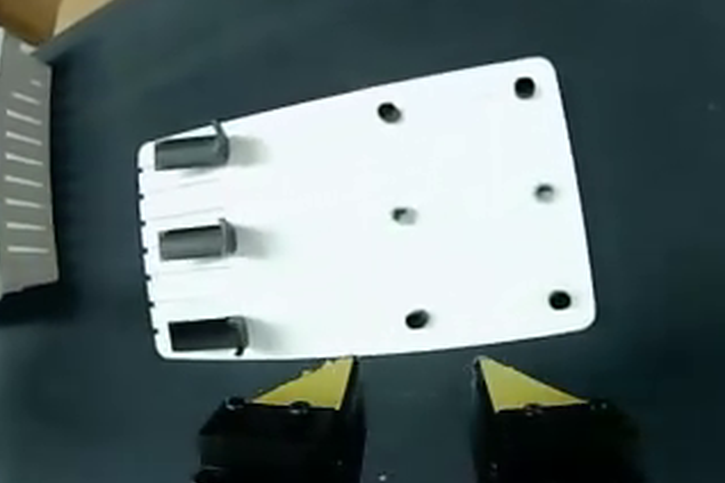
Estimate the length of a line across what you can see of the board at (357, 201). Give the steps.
Real span ≈ 15.9 cm
Opposite edges: (342, 95), (380, 355)
Apparent span = sqrt((380 - 342)^2 + (355 - 95)^2) = 263 px
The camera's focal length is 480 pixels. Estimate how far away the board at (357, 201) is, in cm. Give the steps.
Distance = focal length * real span / apparent span = 480 * 15.9 / 263 = 29.0 cm
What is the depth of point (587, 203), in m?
0.264
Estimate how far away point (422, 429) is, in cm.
26.8
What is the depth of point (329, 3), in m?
0.313
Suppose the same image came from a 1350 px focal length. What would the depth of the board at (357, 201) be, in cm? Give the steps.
Distance = focal length * real span / apparent span = 1350 * 15.9 / 263 = 81.6 cm
